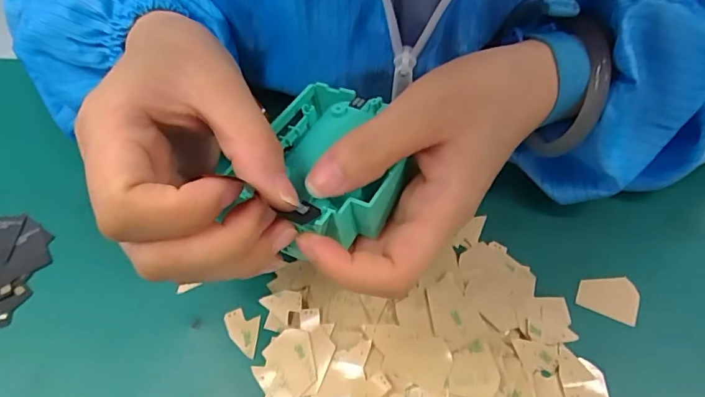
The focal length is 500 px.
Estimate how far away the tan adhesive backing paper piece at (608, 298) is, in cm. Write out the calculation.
Endpoints: (579, 283), (639, 307)
Actual span ≈ 3.4 cm
Span in pixels = √((639 - 579)² + (307 - 283)²) = 65 px
Depth = focal length × actual span / span in pixels = 500 × 3.4 / 65 = 26.2 cm
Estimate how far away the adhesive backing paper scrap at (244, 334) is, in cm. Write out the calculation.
Endpoints: (242, 309), (242, 352)
Actual span ≈ 2.2 cm
Span in pixels = 352 - 309 = 43 px
Depth = focal length × actual span / span in pixels = 500 × 2.2 / 43 = 25.6 cm
